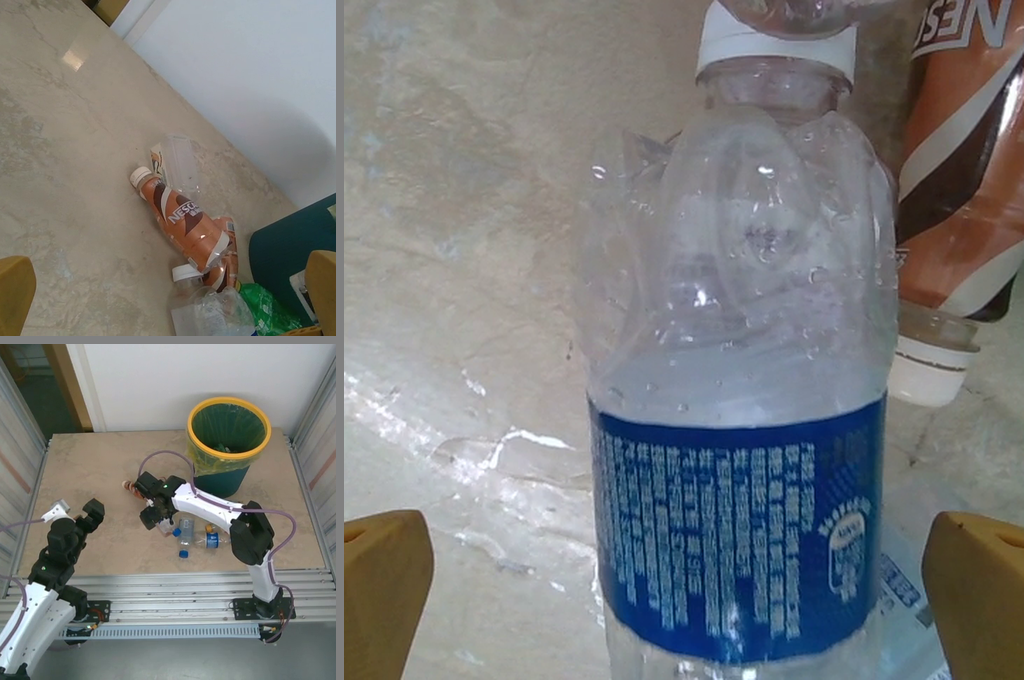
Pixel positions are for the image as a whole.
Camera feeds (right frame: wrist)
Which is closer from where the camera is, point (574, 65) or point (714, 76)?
point (714, 76)

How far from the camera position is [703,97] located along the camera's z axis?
0.168 m

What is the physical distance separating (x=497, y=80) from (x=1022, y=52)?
0.451 feet

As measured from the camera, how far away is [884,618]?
146mm

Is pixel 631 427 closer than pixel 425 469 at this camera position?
Yes

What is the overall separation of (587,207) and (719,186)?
0.096 meters

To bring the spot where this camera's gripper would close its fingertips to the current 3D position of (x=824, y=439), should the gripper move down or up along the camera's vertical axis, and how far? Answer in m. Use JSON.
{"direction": "up", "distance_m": 0.018}

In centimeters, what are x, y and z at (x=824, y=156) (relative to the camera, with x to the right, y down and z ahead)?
(2.1, -2.8, 8.5)

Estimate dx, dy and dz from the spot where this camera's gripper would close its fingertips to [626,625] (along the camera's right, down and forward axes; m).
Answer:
(-0.009, 0.017, 0.005)

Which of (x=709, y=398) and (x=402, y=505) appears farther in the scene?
(x=402, y=505)

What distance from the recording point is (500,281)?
0.571 feet

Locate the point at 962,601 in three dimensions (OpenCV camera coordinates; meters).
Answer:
(0.041, 0.039, 0.083)

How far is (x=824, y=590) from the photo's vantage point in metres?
0.090

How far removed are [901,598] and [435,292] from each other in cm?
16.1

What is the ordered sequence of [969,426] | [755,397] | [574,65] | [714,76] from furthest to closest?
[969,426] → [574,65] → [714,76] → [755,397]

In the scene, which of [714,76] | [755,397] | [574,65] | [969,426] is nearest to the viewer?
[755,397]

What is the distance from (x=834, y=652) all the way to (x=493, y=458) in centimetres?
12.6

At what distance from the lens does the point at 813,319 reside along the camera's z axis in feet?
0.272

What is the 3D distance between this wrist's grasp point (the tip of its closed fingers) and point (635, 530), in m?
0.008

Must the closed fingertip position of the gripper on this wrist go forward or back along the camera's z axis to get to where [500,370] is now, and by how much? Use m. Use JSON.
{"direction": "forward", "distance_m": 0.085}

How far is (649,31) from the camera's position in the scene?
6.47 inches

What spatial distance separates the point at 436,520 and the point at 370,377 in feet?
0.173

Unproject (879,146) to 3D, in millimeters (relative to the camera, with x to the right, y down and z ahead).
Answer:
(60, -60, 173)

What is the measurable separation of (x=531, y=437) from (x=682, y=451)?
0.365 feet

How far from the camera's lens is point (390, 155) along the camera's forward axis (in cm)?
16.6

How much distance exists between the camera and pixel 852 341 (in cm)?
8.5

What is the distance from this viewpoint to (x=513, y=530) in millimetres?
188
